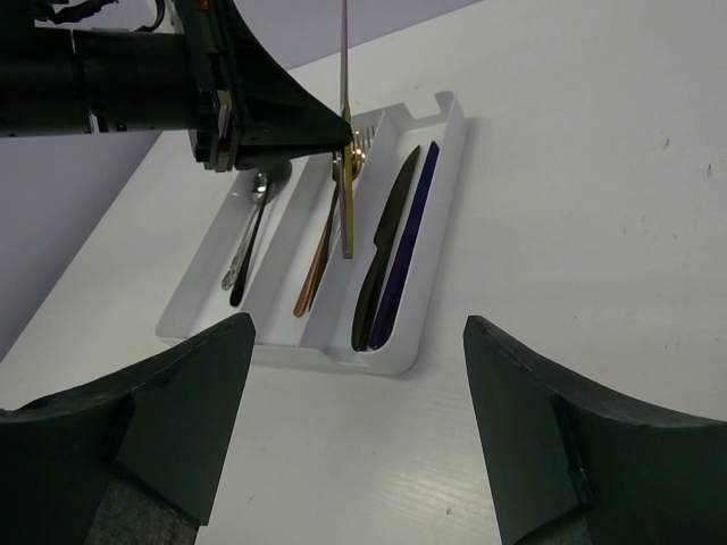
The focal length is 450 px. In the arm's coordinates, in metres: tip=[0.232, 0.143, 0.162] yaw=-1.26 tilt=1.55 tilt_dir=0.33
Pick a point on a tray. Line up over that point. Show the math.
Tray: at (311, 341)
Where the gripper would land: (497, 449)
Gap right in the image ≈ -0.119 m
Gap up in the image ≈ 0.089 m
Image right, in the arm's axes = (cos(yaw), sin(yaw)) = (cos(-1.26), sin(-1.26)) = (0.306, -0.952)
Image up, in the arm's axes = (-sin(yaw), cos(yaw)) = (0.952, 0.306)
Move = gap right · image right + gap up · image up = -0.119 · (0.306, -0.952) + 0.089 · (0.952, 0.306) = (0.048, 0.141) m
Target = tip + move = (0.232, 0.143) + (0.048, 0.141) = (0.280, 0.284) m
Length of the move = √(0.048² + 0.141²) = 0.149 m
Lined up before moving (within 0.02 m)? 0.149 ≥ 0.02, so no
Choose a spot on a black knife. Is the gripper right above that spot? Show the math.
Black knife: at (384, 235)
Where the gripper would land: (497, 449)
Gap right in the image ≈ -0.064 m
Gap up in the image ≈ 0.184 m
Image right, in the arm's axes = (cos(yaw), sin(yaw)) = (cos(-1.26), sin(-1.26)) = (0.306, -0.952)
Image up, in the arm's axes = (-sin(yaw), cos(yaw)) = (0.952, 0.306)
Move = gap right · image right + gap up · image up = -0.064 · (0.306, -0.952) + 0.184 · (0.952, 0.306) = (0.156, 0.117) m
Target = tip + move = (0.232, 0.143) + (0.156, 0.117) = (0.388, 0.260) m
Length of the move = √(0.156² + 0.117²) = 0.195 m
Lined up (within 0.02 m)? 0.195 ≥ 0.02, so no
